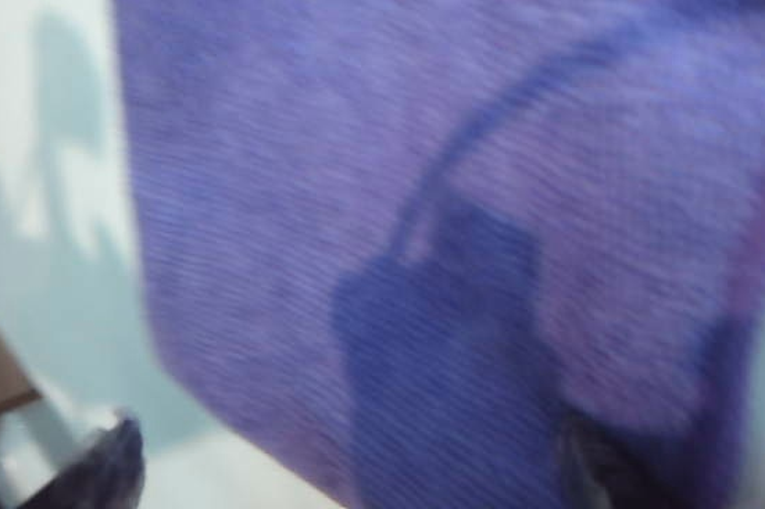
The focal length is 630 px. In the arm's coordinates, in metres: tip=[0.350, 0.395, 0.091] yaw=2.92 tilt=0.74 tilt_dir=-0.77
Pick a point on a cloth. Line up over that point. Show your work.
Cloth: at (433, 121)
Spot straight below the gripper: (490, 334)
Error right in the image ~ -0.014 m
Error up in the image ~ 0.041 m
Image right, in the arm's axes = (cos(yaw), sin(yaw)) = (cos(2.92), sin(2.92)) = (-0.976, 0.220)
Image up, in the arm's axes = (-sin(yaw), cos(yaw)) = (-0.220, -0.976)
Move = error right * image right + error up * image up = -0.014 * (-0.976, 0.220) + 0.041 * (-0.220, -0.976) = (0.005, -0.043) m
Goal = tip + move = (0.350, 0.395) + (0.005, -0.043) = (0.355, 0.352) m
Length of the move = sqrt(0.005**2 + (-0.043)**2) = 0.043 m
Lined up before moving (within 0.02 m)? 0.043 >= 0.02, so no
